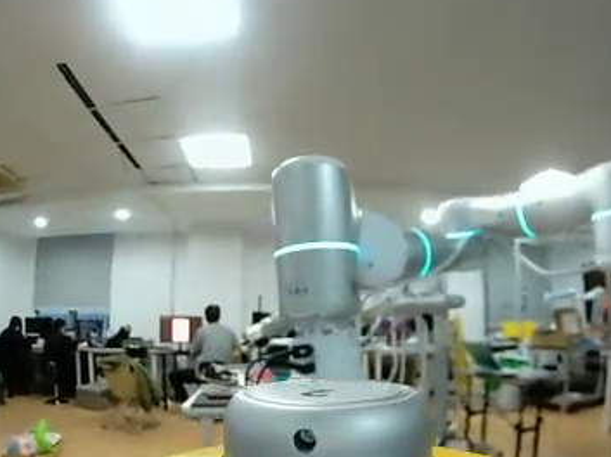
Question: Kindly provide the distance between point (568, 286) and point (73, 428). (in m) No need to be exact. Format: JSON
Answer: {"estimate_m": 6.3}

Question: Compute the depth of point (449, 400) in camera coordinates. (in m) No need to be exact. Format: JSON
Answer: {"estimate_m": 2.0}

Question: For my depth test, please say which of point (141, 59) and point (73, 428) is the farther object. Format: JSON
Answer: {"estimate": "point (73, 428)"}

